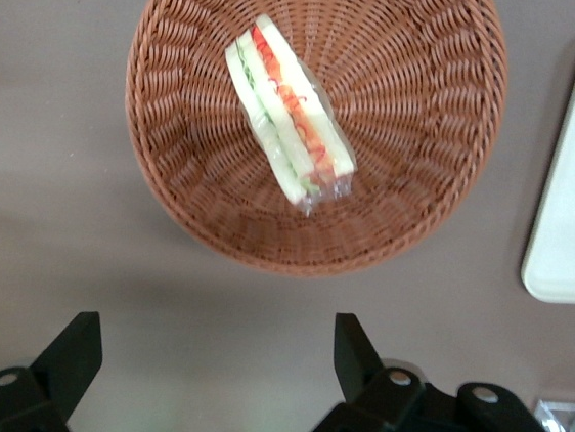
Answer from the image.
Given the reddish-brown wicker basket located at (177, 181) and the cream tray located at (557, 249), which one is closer to the end-effector's fingertips?

the reddish-brown wicker basket

Which way, up or down in the image, would the sandwich have to slide to end up at the cream tray located at (557, 249)?

down

Does shifting the gripper rightward move it away from the sandwich?

no

